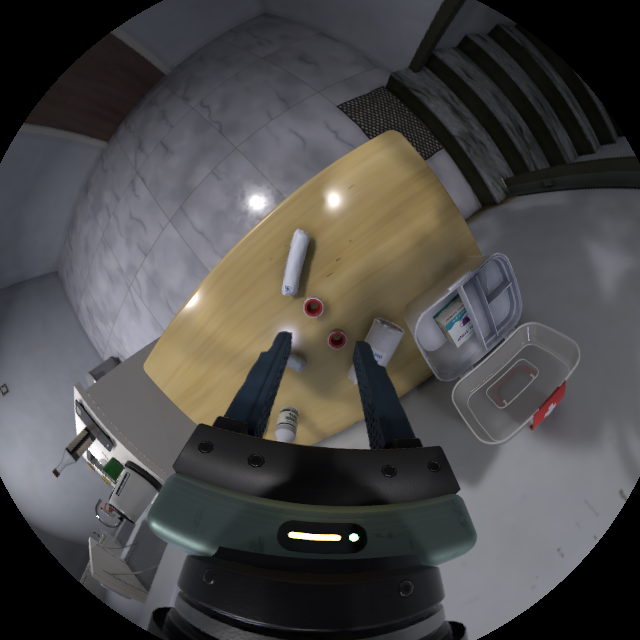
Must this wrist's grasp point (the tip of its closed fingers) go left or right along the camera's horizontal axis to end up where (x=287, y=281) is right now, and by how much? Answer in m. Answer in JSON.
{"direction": "left", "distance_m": 0.053}

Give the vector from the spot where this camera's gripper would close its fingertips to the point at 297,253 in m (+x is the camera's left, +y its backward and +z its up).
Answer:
(0.036, -0.146, 0.121)

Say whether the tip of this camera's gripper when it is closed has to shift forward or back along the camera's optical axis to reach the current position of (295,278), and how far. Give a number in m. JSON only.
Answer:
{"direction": "forward", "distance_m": 0.159}

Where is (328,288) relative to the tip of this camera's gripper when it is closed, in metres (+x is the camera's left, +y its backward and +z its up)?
(-0.012, -0.187, 0.073)

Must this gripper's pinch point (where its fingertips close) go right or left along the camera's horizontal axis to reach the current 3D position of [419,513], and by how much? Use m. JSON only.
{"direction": "right", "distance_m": 0.022}

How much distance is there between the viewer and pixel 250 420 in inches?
2.91

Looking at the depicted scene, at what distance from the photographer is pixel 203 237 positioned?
106.9cm

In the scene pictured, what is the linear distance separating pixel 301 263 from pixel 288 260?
0.021 meters

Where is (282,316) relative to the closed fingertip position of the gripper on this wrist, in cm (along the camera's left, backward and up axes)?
(6.8, -20.5, 2.7)

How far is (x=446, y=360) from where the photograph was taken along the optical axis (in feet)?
1.130

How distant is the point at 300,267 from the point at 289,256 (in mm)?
24

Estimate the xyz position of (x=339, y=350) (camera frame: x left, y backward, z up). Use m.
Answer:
(-0.036, -0.390, -0.056)

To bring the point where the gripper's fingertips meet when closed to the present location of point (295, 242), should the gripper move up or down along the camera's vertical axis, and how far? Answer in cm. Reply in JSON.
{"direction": "up", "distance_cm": 13.7}

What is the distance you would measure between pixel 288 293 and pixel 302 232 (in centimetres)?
9.8

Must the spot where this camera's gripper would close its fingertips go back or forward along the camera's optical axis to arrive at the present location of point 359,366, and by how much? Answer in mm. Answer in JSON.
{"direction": "back", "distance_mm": 30}

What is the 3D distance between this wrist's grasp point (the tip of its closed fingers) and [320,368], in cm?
24.7

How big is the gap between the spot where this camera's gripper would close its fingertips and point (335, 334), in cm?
19.7

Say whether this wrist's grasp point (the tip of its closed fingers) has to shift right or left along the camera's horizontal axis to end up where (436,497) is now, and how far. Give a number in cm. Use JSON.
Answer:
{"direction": "right", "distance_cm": 2.9}

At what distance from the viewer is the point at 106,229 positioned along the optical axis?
1.015 meters

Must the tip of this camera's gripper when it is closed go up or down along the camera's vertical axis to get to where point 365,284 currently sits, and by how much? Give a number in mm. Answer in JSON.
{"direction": "up", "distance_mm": 80}
